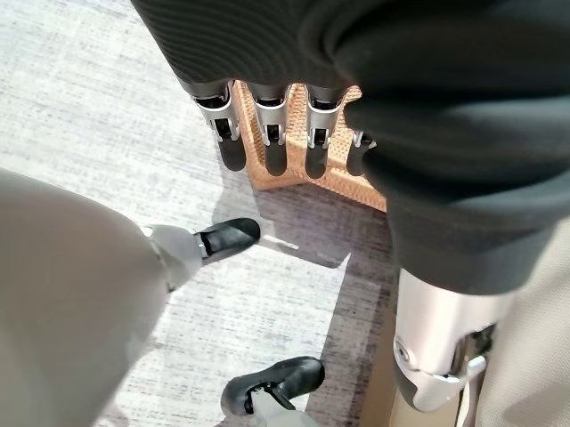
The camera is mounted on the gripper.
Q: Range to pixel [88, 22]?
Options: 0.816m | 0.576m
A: 0.576m
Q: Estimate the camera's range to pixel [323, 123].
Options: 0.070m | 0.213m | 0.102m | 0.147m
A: 0.147m
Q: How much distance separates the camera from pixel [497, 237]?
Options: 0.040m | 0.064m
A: 0.064m
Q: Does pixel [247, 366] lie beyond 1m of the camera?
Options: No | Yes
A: No
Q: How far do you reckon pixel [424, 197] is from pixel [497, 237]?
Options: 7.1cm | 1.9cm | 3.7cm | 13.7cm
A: 1.9cm
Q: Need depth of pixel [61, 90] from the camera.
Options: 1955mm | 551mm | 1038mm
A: 551mm
